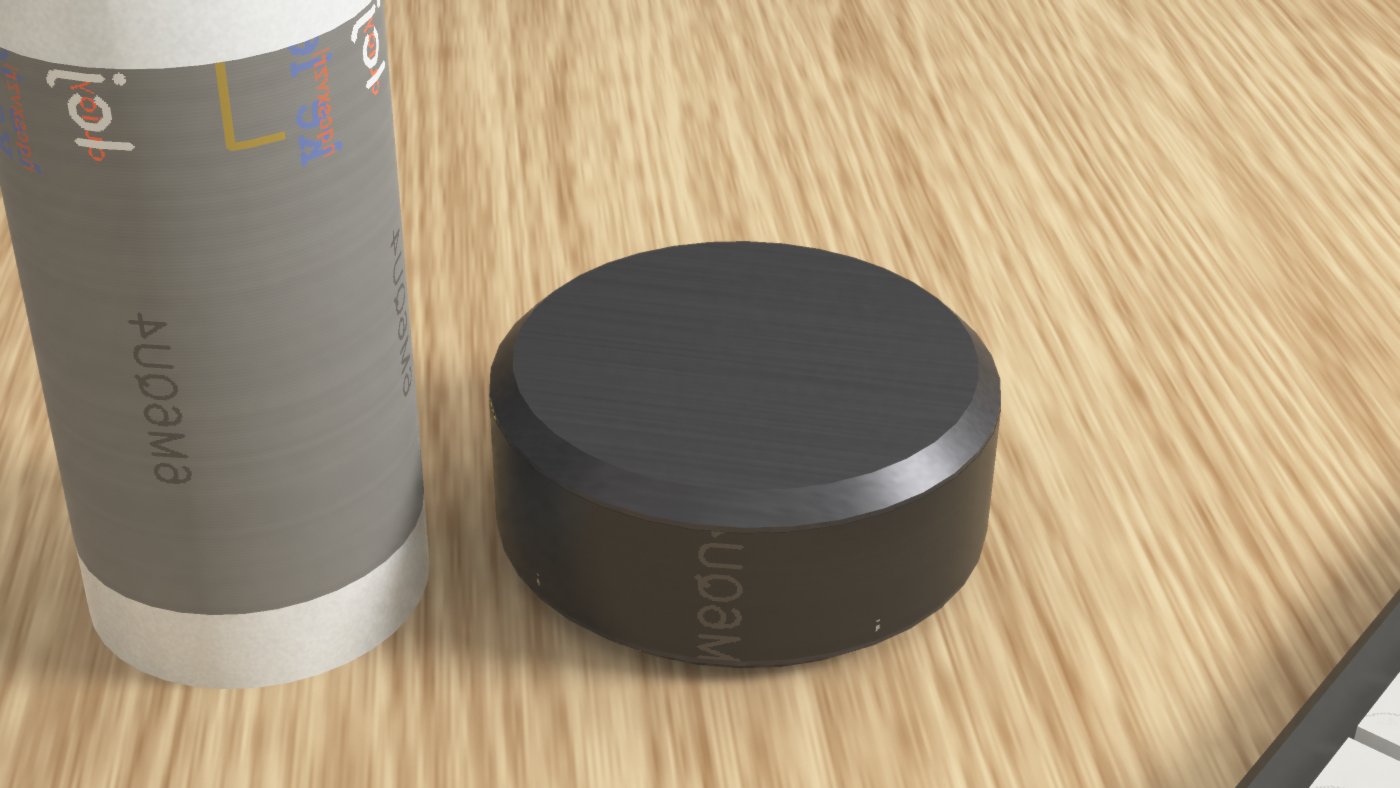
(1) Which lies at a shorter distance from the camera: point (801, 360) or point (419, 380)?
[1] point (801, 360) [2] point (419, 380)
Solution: 1
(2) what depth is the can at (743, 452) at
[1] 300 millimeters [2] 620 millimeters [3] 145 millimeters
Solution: 1
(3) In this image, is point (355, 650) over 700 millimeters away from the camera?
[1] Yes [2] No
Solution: 2
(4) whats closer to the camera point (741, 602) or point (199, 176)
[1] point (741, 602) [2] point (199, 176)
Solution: 2
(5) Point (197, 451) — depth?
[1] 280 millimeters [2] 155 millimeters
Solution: 1
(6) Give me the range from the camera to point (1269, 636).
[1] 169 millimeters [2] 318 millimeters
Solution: 2
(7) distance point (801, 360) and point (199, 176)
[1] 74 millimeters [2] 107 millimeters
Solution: 2
